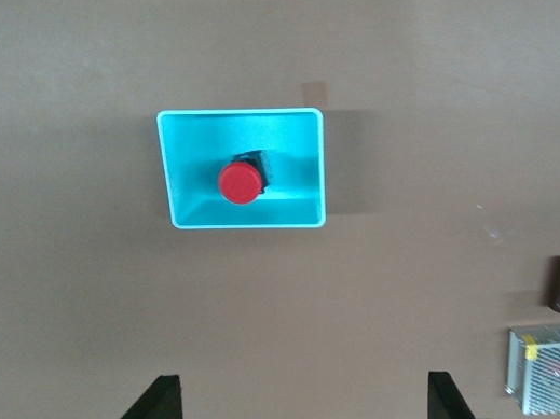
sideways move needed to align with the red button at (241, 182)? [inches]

2.8 left

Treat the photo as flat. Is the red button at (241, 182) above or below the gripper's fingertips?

above

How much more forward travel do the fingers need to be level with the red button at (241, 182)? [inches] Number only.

8.4

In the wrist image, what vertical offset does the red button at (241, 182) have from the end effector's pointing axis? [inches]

3.2 up

